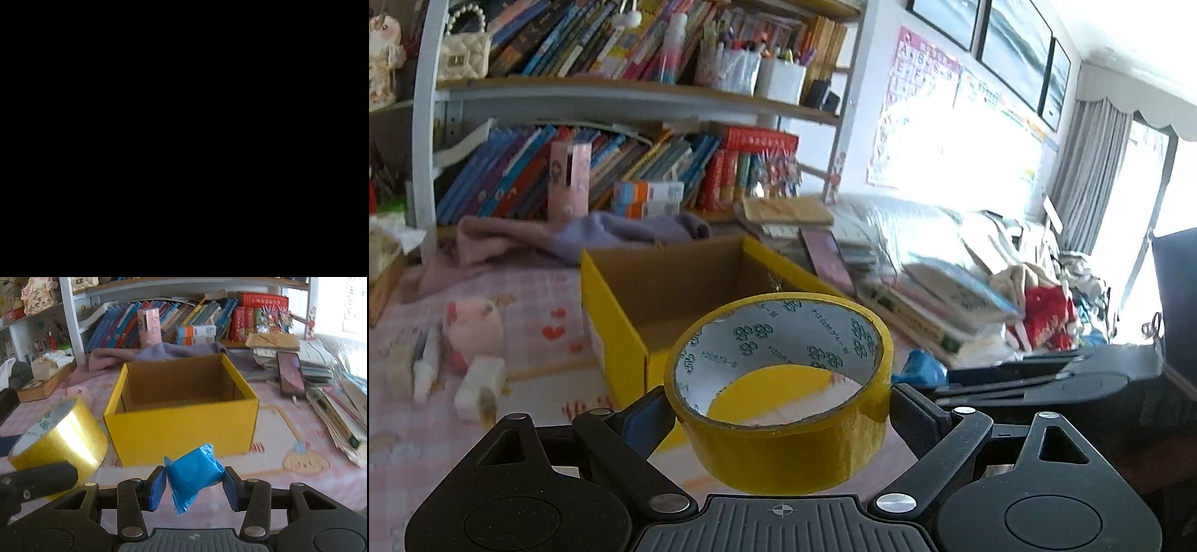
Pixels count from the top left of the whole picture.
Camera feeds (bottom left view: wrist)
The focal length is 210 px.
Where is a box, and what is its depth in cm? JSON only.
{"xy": [180, 431], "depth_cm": 32.7}
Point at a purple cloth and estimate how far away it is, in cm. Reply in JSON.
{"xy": [158, 353], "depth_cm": 67.7}
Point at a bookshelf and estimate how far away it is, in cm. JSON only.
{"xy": [172, 280], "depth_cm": 68.5}
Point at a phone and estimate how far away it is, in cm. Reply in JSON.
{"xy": [292, 374], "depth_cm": 54.5}
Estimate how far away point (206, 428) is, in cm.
33.1
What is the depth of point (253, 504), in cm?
7.5
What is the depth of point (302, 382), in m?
0.53
